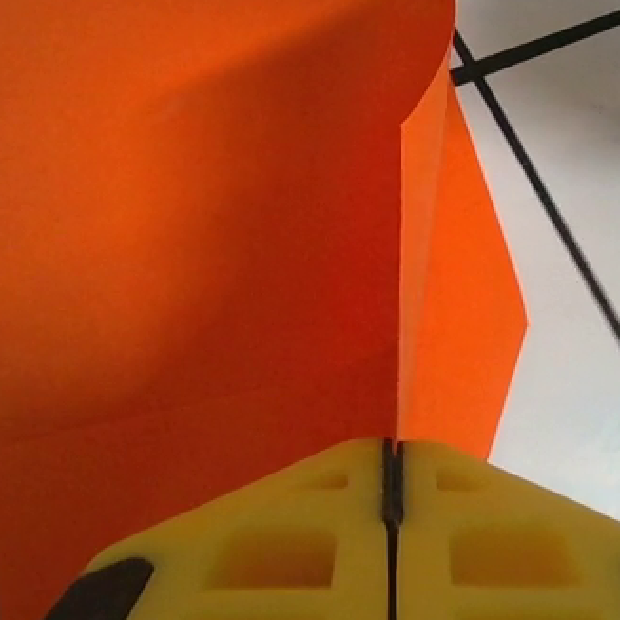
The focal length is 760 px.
Question: vertical gripper-frame offset to the orange paper sheet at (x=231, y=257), in inches?
Answer: 0.5 in up.

Question: Quick check: fingertips to the orange paper sheet, along the approach axis, how far, in inches?
Answer: Approx. 1.2 in.

Question: sideways move needed to align with the orange paper sheet, in inches?
Answer: 1.0 in left.

